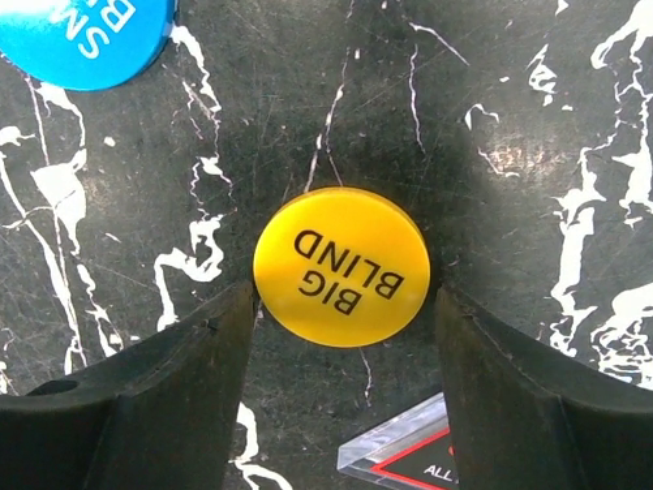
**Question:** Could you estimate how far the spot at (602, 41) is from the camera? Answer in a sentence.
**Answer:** Along the camera's viewing axis, the spot at (602, 41) is 11.6 centimeters out.

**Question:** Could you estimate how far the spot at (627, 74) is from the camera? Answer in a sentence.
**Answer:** Along the camera's viewing axis, the spot at (627, 74) is 11.9 centimeters out.

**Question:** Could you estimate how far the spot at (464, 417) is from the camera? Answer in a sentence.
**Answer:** Along the camera's viewing axis, the spot at (464, 417) is 10.9 centimeters out.

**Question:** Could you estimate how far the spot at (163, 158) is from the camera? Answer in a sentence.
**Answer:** Along the camera's viewing axis, the spot at (163, 158) is 14.1 centimeters out.

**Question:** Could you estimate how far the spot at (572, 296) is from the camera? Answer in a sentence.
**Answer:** Along the camera's viewing axis, the spot at (572, 296) is 14.7 centimeters out.

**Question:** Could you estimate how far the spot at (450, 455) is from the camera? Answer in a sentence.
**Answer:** Along the camera's viewing axis, the spot at (450, 455) is 16.8 centimeters out.

